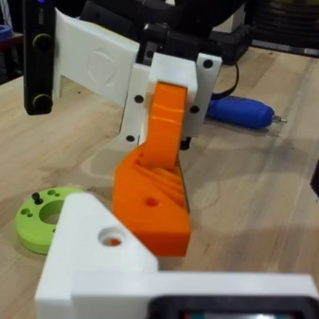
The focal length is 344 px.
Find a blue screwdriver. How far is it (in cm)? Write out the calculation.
Pixel: (238, 112)
Endpoints: (244, 126), (250, 99)
Apparent span = √((250 - 244)² + (126 - 99)²) = 28 px
Real span ≈ 4.4 cm
Depth = focal length · real span / apparent span = 344 · 4.4 / 28 = 54.1 cm
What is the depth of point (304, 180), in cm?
46.0
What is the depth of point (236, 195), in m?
0.433
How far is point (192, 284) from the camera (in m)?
0.086
